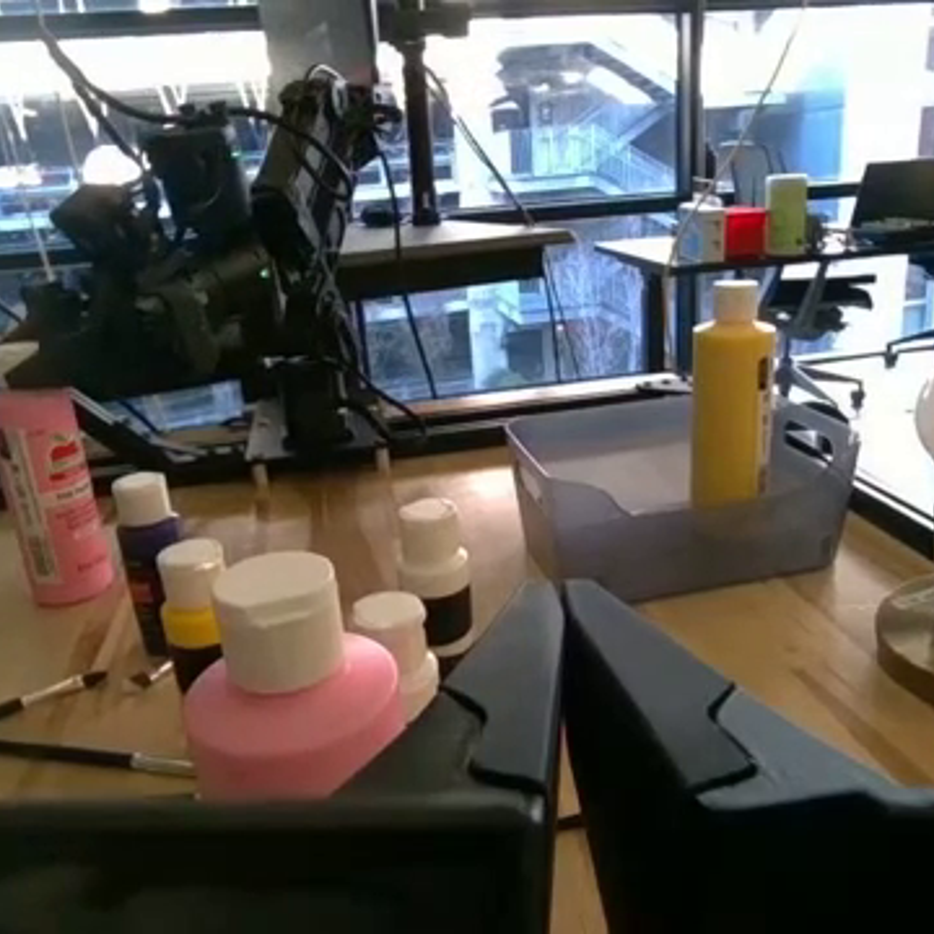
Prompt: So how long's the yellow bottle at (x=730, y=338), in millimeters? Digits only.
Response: 132

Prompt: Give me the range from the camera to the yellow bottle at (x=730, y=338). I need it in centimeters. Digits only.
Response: 47.8

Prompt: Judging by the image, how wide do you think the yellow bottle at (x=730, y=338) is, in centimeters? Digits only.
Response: 4.4

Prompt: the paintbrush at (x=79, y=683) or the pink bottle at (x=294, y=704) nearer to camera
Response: pink bottle

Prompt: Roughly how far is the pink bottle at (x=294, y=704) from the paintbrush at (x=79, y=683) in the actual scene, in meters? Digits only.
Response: 0.325

